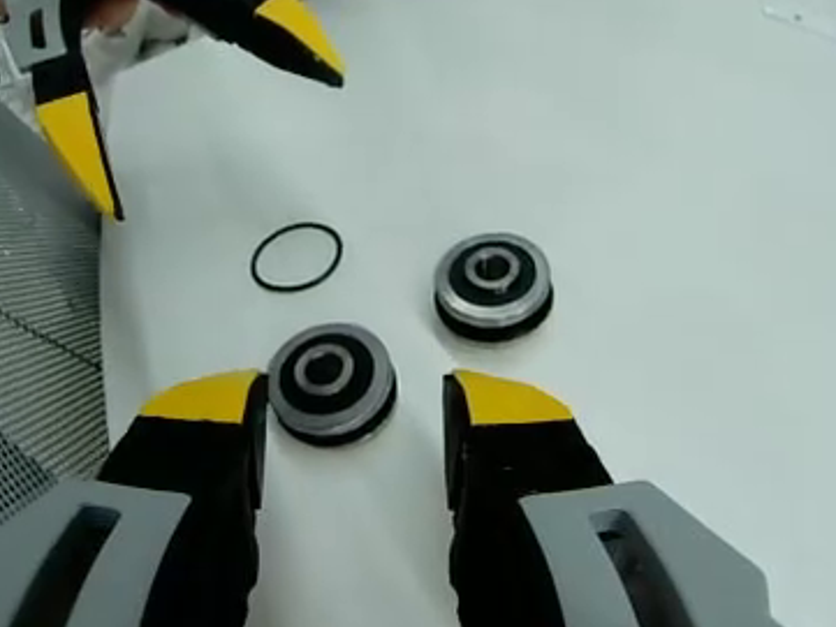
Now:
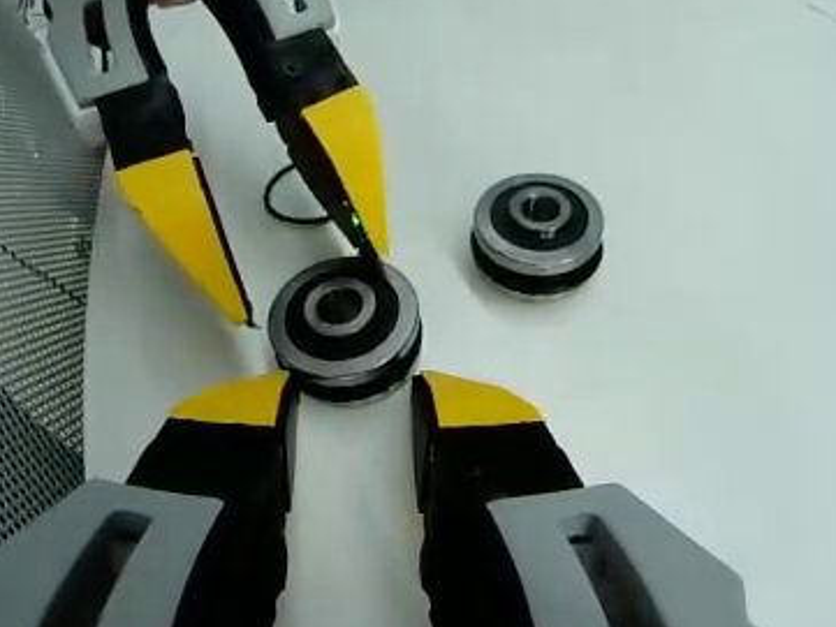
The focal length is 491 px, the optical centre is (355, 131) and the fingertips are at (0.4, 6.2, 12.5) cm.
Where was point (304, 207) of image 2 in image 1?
[286, 274]
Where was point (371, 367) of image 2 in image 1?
[356, 417]
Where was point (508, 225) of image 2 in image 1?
[465, 286]
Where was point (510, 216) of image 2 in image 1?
[466, 278]
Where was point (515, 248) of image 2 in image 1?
[473, 306]
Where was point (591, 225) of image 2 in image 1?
[539, 276]
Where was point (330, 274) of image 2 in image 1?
[313, 341]
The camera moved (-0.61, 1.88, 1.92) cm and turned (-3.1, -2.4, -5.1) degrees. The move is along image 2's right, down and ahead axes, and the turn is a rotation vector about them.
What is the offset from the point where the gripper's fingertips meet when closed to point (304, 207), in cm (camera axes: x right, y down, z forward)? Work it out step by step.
Same point in image 1: (286, 274)
Lens distortion: too large to triangulate
Depth ≈ 19.0 cm
Right of the camera = (x - centre x) × depth / focal length = (304 - 355) × 19.0 / 491 = -2.0 cm
Down from the camera = (y - centre y) × depth / focal length = (207 - 131) × 19.0 / 491 = 2.9 cm
Offset = (right, down, depth) - fingertips = (-2.0, 2.9, 19.0) - (0.4, 6.2, 12.5) = (-2.4, -3.3, 6.5) cm
Would the fingertips close on that exact spot? no
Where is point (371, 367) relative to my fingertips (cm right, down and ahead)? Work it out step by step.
Same point in image 1: (356, 417)
Lens distortion: too large to triangulate
Depth ≈ 11.1 cm
Right of the camera ≈ 0.4 cm
Down from the camera ≈ 5.8 cm
Offset = (right, down, depth) - fingertips = (0.4, 5.8, 11.1) - (0.4, 6.2, 12.5) = (0.0, -0.4, -1.4) cm
Would the fingertips close on that exact spot? yes
